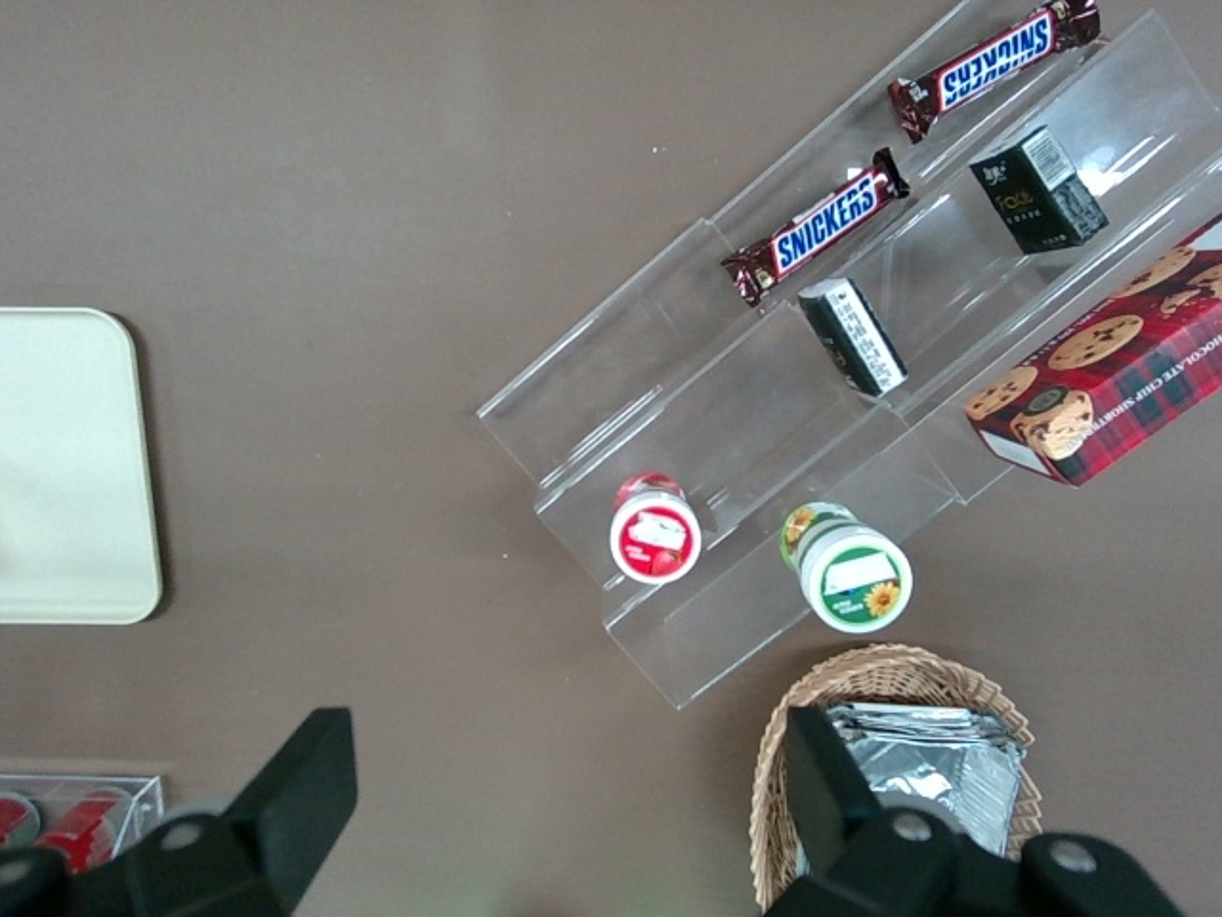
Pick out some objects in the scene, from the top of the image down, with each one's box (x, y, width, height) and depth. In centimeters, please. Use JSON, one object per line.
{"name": "clear plastic stepped rack", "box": [479, 0, 743, 707], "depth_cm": 59.1}
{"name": "clear plastic bin", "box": [479, 0, 621, 483], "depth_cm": 58.2}
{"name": "chocolate bar", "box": [722, 149, 187, 157], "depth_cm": 51.7}
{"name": "chocolate bar", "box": [798, 279, 109, 118], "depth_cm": 42.8}
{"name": "clear plastic bin", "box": [537, 308, 336, 277], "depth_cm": 60.2}
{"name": "clear plastic bin", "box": [603, 409, 359, 298], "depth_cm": 59.4}
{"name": "white red-lid container", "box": [609, 472, 94, 113], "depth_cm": 40.0}
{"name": "white green-label container", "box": [779, 502, 134, 132], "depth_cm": 37.1}
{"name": "wicker basket", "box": [750, 644, 291, 265], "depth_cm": 62.2}
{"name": "silver foil package", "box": [827, 703, 198, 153], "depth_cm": 57.7}

